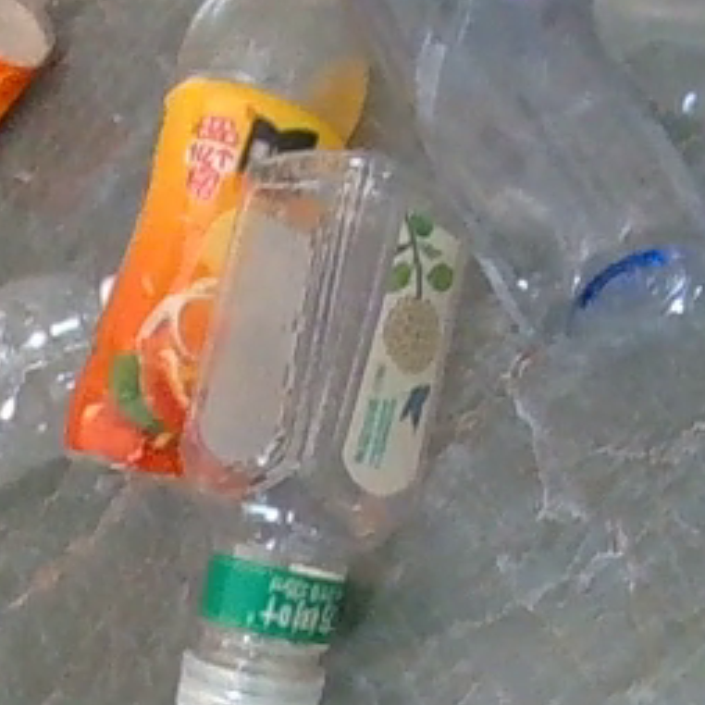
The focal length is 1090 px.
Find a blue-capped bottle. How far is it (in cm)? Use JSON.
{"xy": [581, 209], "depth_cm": 24.7}
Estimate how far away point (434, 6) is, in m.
0.298
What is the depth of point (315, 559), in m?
0.299
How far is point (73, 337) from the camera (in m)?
0.393
